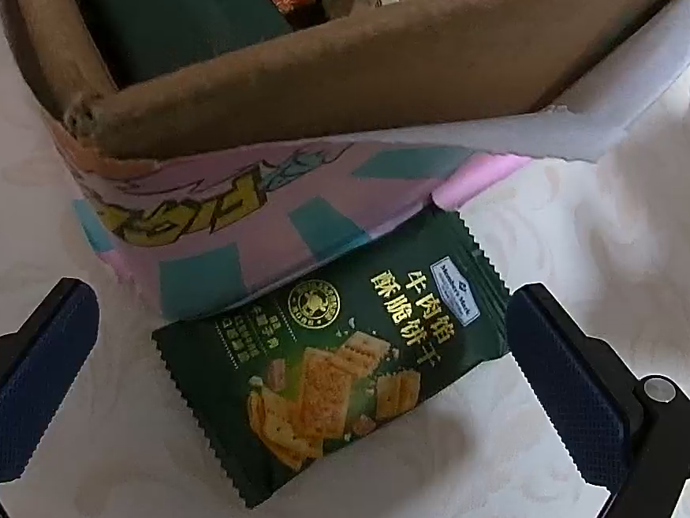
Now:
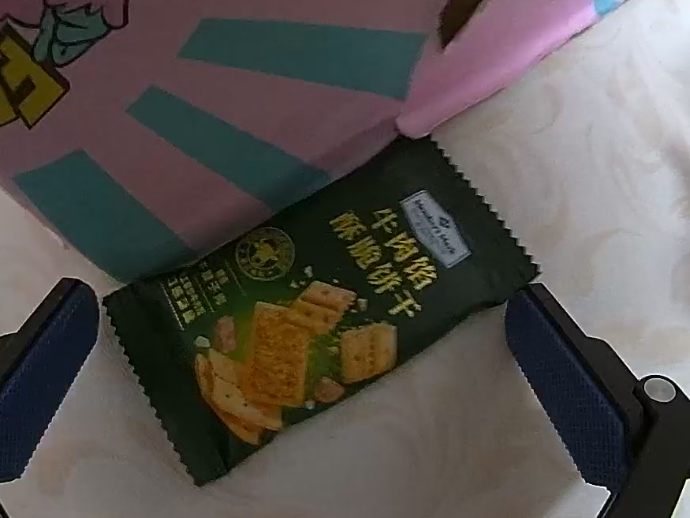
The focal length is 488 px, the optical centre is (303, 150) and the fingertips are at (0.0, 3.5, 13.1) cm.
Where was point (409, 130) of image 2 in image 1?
[442, 203]
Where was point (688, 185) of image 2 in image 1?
[652, 263]
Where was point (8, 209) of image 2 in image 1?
[41, 226]
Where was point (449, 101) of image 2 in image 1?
[474, 179]
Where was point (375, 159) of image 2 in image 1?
[409, 224]
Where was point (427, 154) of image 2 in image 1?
[451, 224]
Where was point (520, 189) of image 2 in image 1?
[520, 259]
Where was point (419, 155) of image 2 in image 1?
[446, 225]
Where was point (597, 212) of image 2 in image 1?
[577, 282]
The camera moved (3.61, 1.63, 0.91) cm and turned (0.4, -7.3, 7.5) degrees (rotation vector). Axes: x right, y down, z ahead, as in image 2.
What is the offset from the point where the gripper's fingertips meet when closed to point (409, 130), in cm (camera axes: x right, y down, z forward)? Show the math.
Match in image 1: (442, 203)
Lens distortion: small
Corrected for the turn = (442, 203) rotated by (-0.4, 7.3, -7.5) degrees = (518, 185)
Disparity in x = 518 - 409 = 109 px
Pixels from centre = 518 - 303 = 215 px
Depth = (focal length * move right - pixels from centre * move ahead) / disparity = (488 * 3.61 - 215 * 0.91) / 109 = (1761.68 - 195.65) / 109 = 1566.03 / 109 = 14.4 cm
Right of the camera = (x - centre x) * depth / focal length = (409 - 303) * 14.4 / 488 = 3.1 cm
Down from the camera = (y - centre y) * depth / focal length = (130 - 150) * 14.4 / 488 = -0.6 cm
From the fingertips = (right, down, depth) - fingertips = (3.1, -0.6, 14.4) - (0.0, 3.5, 13.1) = (3.1, -4.1, 1.3) cm
Would the fingertips close on that exact spot? no
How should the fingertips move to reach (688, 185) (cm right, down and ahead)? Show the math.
Match in image 1: (652, 263)
Lens distortion: too large to triangulate
Estimated depth ≈ 13.9 cm
Right of the camera ≈ 14.3 cm
Down from the camera ≈ 1.3 cm
From the fingertips = (right, down, depth) - fingertips = (14.3, 1.3, 13.9) - (0.0, 3.5, 13.1) = (14.3, -2.2, 0.8) cm
Would the fingertips close on that exact spot? no
